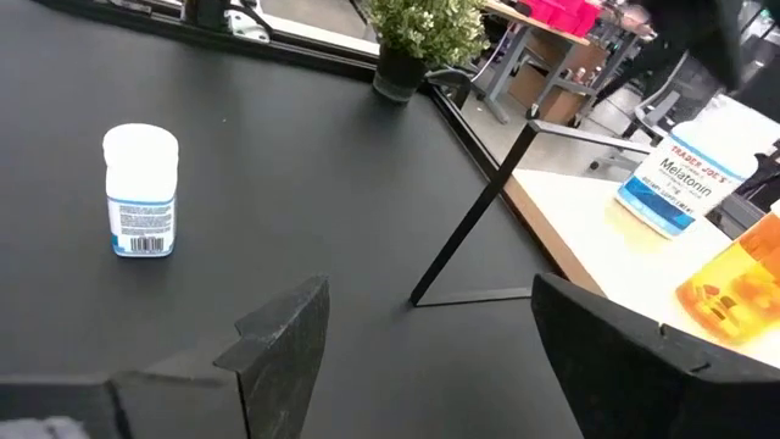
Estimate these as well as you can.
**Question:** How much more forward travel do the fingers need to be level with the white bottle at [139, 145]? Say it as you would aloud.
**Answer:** six inches

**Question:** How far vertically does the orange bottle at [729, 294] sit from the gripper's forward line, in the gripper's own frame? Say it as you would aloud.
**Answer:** down: two inches

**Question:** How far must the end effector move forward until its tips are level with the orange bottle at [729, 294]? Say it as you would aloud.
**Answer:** three inches

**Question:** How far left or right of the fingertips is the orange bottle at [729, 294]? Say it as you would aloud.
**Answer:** right: six inches

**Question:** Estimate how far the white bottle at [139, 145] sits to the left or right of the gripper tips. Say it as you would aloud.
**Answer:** left: six inches

